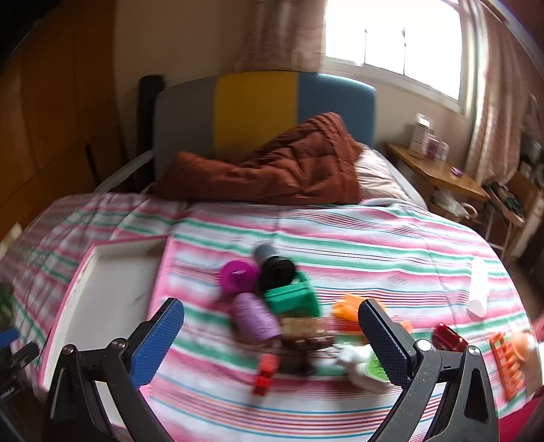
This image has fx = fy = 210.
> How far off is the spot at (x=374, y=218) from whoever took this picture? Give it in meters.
The spot at (x=374, y=218) sits about 0.413 meters away.
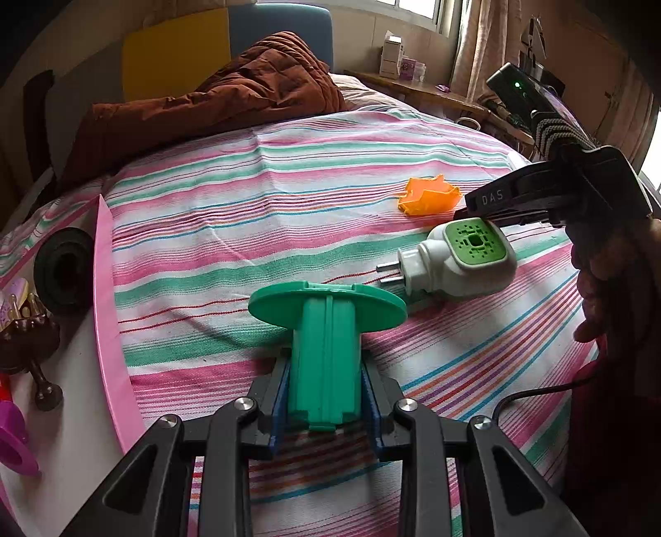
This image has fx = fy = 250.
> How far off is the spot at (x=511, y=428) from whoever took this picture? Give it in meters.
The spot at (x=511, y=428) sits about 0.098 meters away.
